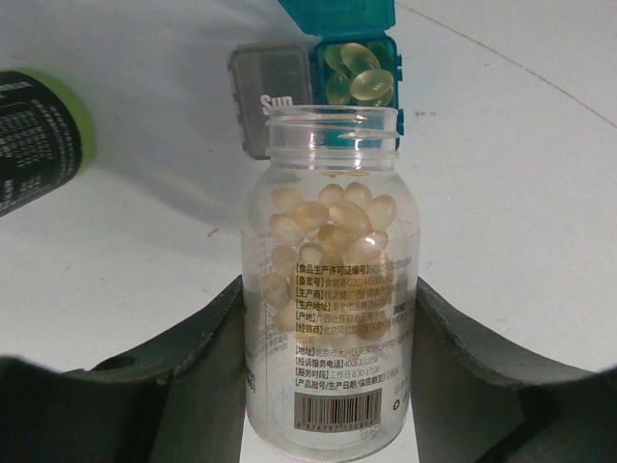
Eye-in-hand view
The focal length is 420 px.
How far back from the lens is the teal pill organiser near <357, 67>? Roughly is fine. Reply in plain English.
The distance between the lens and the teal pill organiser near <357, 67> is 13 cm.
Is the separation between the spot at <175, 386> and the camera under 10 cm? Yes or no?
yes
Distance of the spot at <105, 319> from camera < 40 cm? Yes or no?
yes
Is it the spot at <291, 139> or the spot at <558, 167> that's farther from the camera? Reply in plain English.
Between the spot at <291, 139> and the spot at <558, 167>, the greater distance from the camera belongs to the spot at <558, 167>.
Estimate the camera's range to the spot at <311, 365>. Roughly is fine. Reply in plain English.
Seen from the camera, the spot at <311, 365> lies at a depth of 10 cm.
I'm trying to tell which is farther from the camera, the spot at <35, 233> or the spot at <369, 18>. Reply in plain English.
Of the spot at <35, 233> and the spot at <369, 18>, the camera is farther from the spot at <35, 233>.
